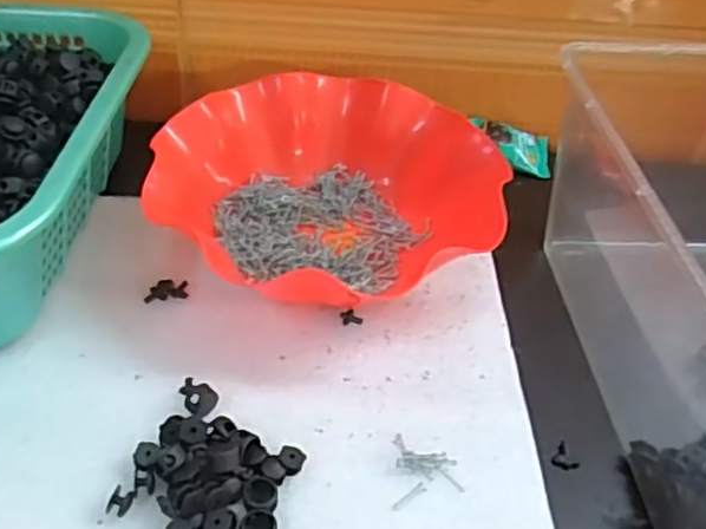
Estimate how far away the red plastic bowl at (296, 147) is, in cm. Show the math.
Edges: (144, 179), (507, 220)
Real span ≈ 25.6 cm
Span in pixels = sqrt((507 - 144)^2 + (220 - 179)^2) = 365 px
Focal length ≈ 720 px
Distance = focal length * real span / span in pixels = 720 * 25.6 / 365 = 50.5 cm
